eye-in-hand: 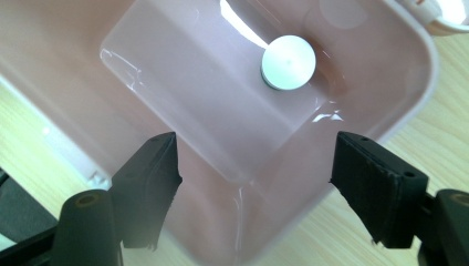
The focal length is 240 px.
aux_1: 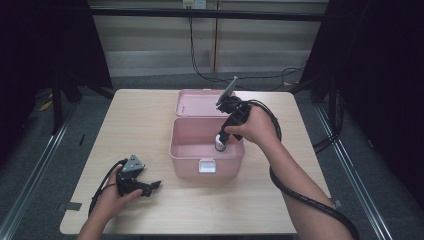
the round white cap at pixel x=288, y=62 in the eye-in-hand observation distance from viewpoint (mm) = 182
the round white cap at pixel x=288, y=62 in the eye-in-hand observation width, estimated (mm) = 41
